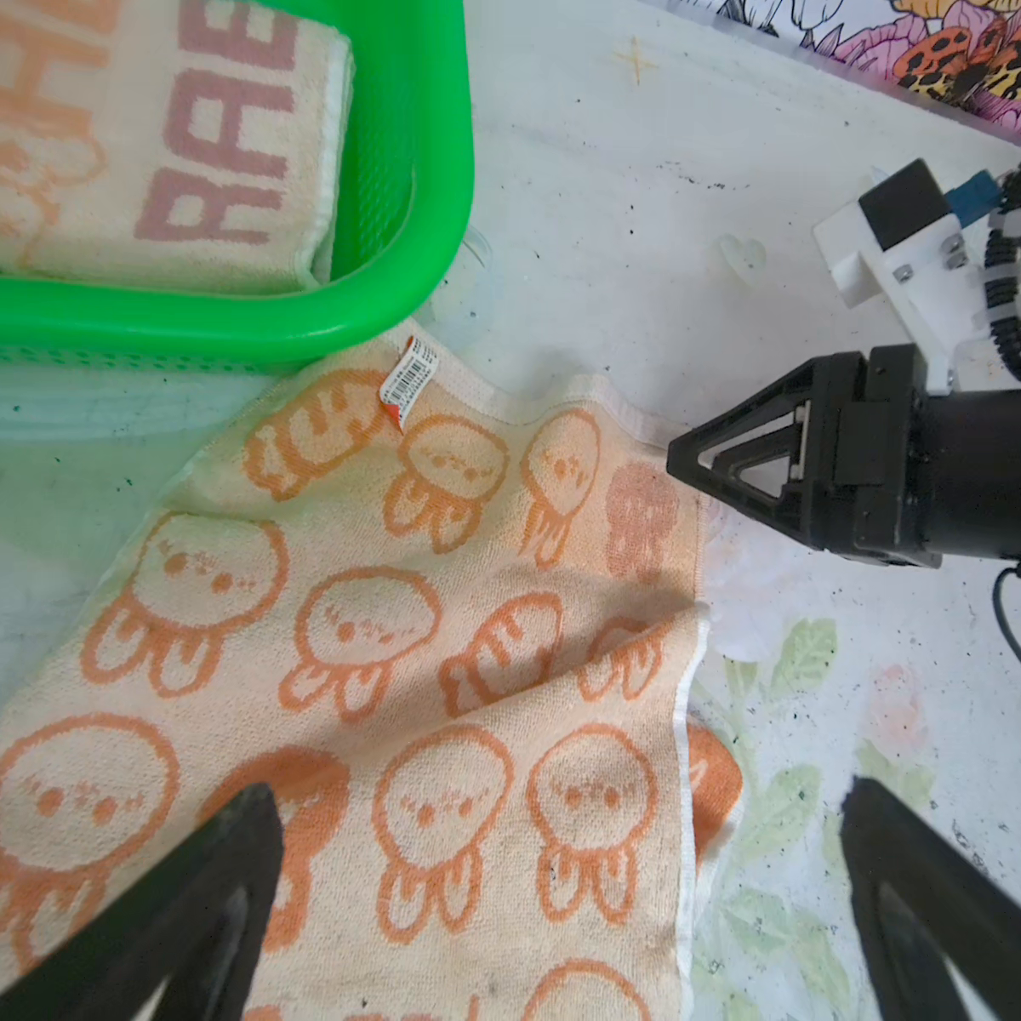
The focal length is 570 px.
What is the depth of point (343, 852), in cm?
18.7
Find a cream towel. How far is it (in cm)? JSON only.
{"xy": [83, 139], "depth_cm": 20.0}
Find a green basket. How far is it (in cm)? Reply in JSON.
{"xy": [3, 324], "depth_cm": 12.9}
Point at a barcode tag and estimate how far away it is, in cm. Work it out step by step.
Location: (407, 380)
Endpoints: (387, 413), (429, 343)
Apparent size = sqrt((429 - 387)**2 + (413 - 343)**2) = 82 px
Actual size ~ 3.3 cm
Depth = focal length * actual size / apparent size = 570 * 3.3 / 82 = 22.9 cm
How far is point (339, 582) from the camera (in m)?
0.21
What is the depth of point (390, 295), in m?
0.16
